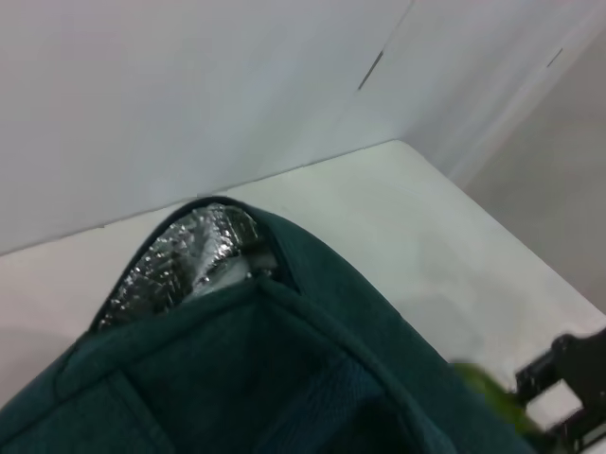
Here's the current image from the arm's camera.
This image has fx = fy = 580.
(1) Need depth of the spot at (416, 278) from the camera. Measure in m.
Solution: 0.592 meters.
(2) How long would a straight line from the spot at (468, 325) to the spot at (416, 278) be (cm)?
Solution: 6.8 centimeters.
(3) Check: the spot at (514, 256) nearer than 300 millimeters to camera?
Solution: Nope.
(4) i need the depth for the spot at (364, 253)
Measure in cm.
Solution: 57.8 centimeters.
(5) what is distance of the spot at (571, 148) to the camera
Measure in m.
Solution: 1.593 meters.
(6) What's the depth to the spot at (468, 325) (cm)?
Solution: 57.7 centimeters.
